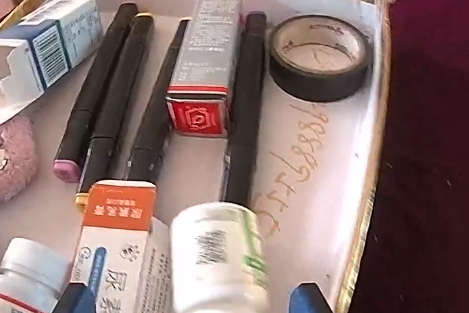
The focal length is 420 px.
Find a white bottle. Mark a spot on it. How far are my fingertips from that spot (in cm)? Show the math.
Where the fingertips would meet: pixel (192, 304), depth ~ 12.9 cm
White bottle: pixel (219, 274), depth ~ 13.7 cm
Forward = object depth - fingertip depth = 13.7 - 12.9 = 0.8 cm
Right of the fingertips ~ 0.9 cm
Down from the fingertips ~ -0.8 cm
Straight-line distance = sqrt(forward**2 + right**2 + down**2) = sqrt(0.8**2 + 0.9**2 + (-0.8)**2) = 1.4 cm
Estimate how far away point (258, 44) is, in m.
0.222
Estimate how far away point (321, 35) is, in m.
0.218
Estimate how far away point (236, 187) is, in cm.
17.7
